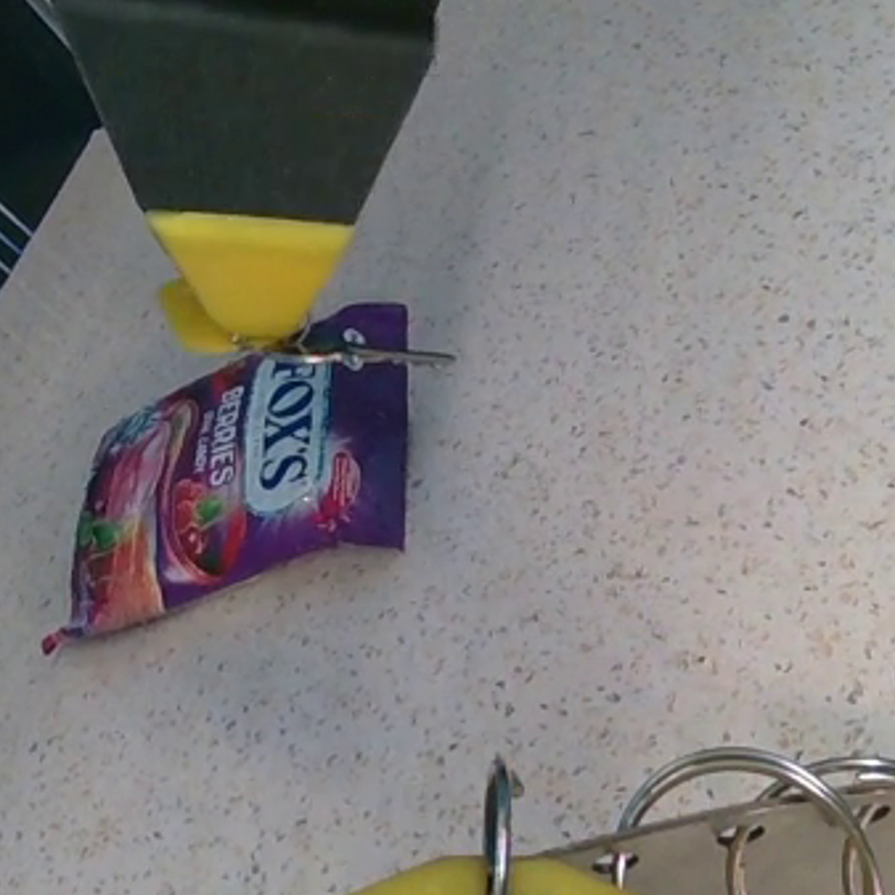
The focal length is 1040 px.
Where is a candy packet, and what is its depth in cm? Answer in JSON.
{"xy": [274, 462], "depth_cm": 39.3}
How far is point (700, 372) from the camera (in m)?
0.352
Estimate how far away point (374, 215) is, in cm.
51.6
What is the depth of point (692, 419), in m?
0.343
